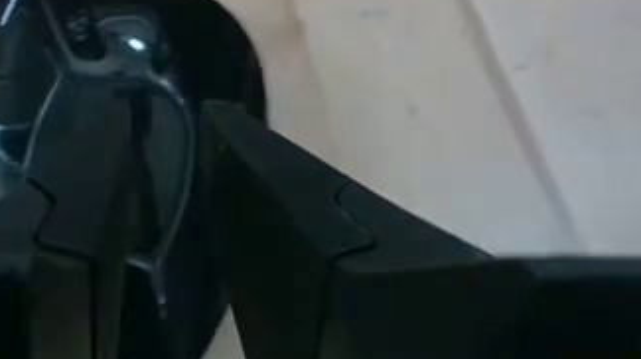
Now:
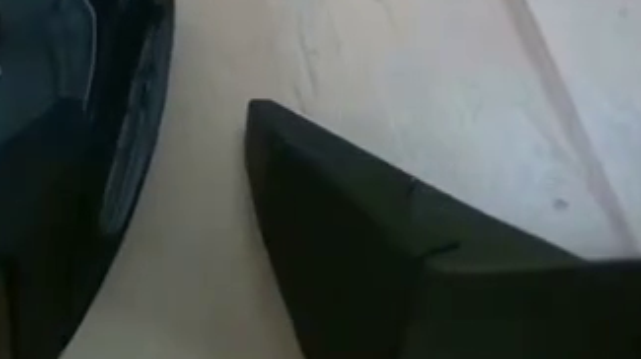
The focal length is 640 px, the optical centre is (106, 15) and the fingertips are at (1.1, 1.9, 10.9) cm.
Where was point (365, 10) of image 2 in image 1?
[404, 124]
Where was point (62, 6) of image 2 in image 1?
[173, 110]
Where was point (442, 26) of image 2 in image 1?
[464, 139]
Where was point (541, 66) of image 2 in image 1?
[541, 176]
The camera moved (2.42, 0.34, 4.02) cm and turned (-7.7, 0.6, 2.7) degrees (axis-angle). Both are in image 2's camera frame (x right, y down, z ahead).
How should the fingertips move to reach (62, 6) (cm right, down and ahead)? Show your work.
In image 1: (173, 110)
Lens distortion: small
With the camera's turn undone = (173, 110) rotated by (7.7, -0.6, -2.7) degrees = (168, 20)
Shift in x = 168 − 62 = 106 px
Pixels from centre = 168 − 106 = 62 px
Depth = (focal length × move right − pixels from centre × move ahead) / shift = (640 × 2.42 − 62 × 4.02) / 106 = (1548.8 − 249.24) / 106 = 1299.56 / 106 = 12.3 cm
Right of the camera = (x − centre x) × depth / focal length = (62 − 106) × 12.3 / 640 = -0.8 cm
Down from the camera = (y − centre y) × depth / focal length = (6 − 15) × 12.3 / 640 = -0.2 cm
Offset = (right, down, depth) − fingertips = (-0.8, -0.2, 12.3) − (1.1, 1.9, 10.9) = (-1.9, -2.1, 1.4) cm
Would the fingertips close on that exact spot? no
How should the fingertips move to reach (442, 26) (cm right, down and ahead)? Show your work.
In image 1: (464, 139)
Lens distortion: small, but the point shifts too little to triangulate reliably
Estimated depth ≈ 11.3 cm
Right of the camera = (x − centre x) × depth / focal length = (442 − 106) × 11.3 / 640 = 5.9 cm
Down from the camera = (y − centre y) × depth / focal length = (26 − 15) × 11.3 / 640 = 0.2 cm
Offset = (right, down, depth) − fingertips = (5.9, 0.2, 11.3) − (1.1, 1.9, 10.9) = (4.8, -1.7, 0.4) cm
Would the fingertips close on that exact spot? maybe
